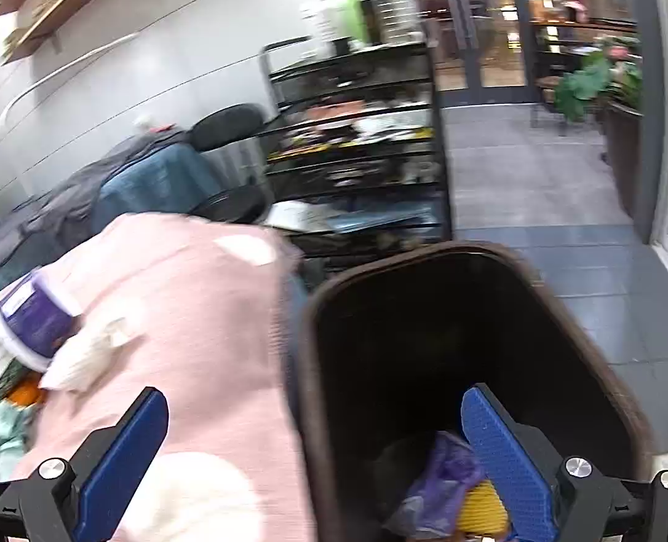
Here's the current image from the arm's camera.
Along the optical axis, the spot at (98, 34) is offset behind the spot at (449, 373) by 74.3cm.
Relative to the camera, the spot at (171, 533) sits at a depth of 13.6cm.
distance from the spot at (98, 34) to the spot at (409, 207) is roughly 153.7cm
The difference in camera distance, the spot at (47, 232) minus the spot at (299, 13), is -16.7cm.
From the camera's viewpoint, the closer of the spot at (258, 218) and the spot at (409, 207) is the spot at (409, 207).
